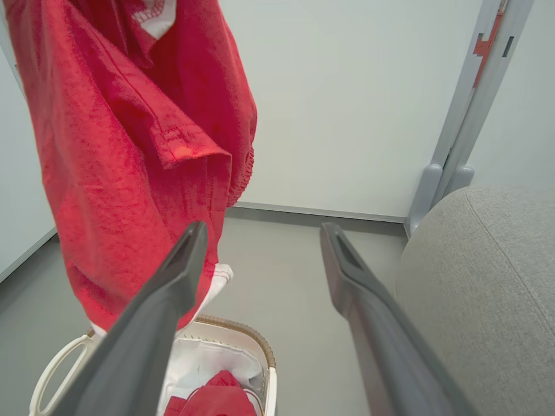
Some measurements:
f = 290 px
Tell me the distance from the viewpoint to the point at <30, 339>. 0.540 meters
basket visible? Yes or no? yes
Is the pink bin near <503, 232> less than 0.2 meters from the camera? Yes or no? not in view
